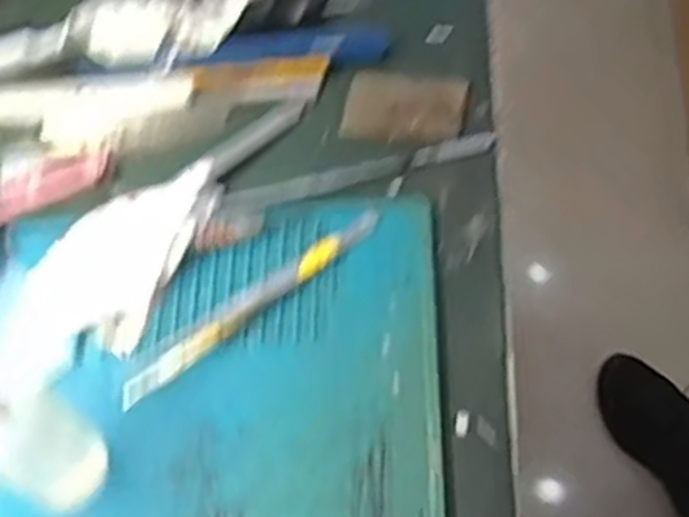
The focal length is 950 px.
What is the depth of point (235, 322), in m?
0.43
